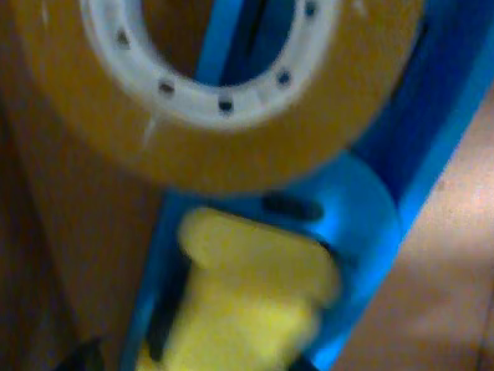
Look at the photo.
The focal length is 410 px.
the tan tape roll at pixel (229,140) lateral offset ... right by 0.7 cm
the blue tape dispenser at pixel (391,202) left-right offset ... right by 4.0 cm
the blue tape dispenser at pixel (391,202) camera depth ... 7.9 cm
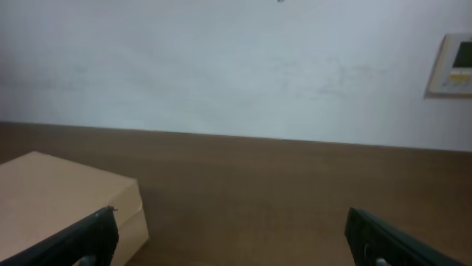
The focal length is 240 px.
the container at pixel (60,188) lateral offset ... left by 20.9 cm
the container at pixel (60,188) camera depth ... 28.4 cm
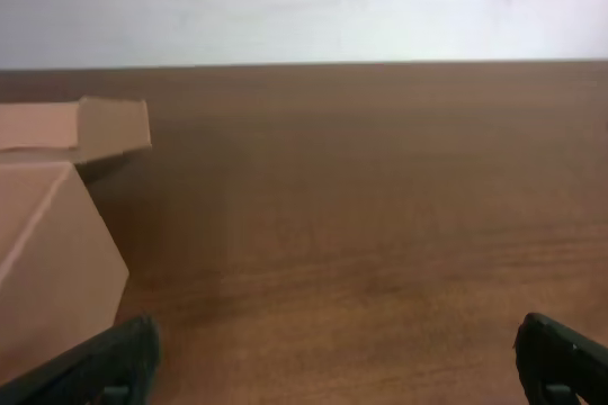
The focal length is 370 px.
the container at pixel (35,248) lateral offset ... left by 13.9 cm
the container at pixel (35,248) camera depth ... 16.6 cm
